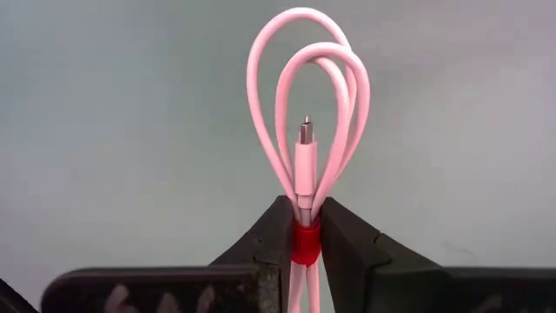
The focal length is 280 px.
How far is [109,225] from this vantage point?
0.18 m

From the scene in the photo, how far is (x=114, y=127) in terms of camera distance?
0.524 ft

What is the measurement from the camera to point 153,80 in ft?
0.50

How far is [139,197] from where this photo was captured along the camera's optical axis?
179 mm

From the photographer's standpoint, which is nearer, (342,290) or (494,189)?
(342,290)

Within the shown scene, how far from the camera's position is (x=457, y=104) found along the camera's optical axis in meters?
0.19

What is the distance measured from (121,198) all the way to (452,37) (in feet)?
0.75

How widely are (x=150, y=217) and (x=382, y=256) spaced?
16.5 centimetres

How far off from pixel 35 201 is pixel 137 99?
9.2 cm

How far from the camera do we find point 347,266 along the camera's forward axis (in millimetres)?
73

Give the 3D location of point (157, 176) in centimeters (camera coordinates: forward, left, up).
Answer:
(17.5, 7.7, -1.1)

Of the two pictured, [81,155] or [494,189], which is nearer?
[81,155]

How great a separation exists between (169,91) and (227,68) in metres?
0.04

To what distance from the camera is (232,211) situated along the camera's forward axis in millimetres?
193

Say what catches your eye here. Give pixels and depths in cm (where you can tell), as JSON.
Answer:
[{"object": "red tie", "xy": [303, 96]}, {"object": "plug", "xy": [306, 152], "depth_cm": 9.8}]

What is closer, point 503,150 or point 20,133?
point 20,133

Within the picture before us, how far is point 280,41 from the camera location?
0.15 metres

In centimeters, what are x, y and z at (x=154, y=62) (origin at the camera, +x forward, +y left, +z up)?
(15.0, 6.8, 5.2)
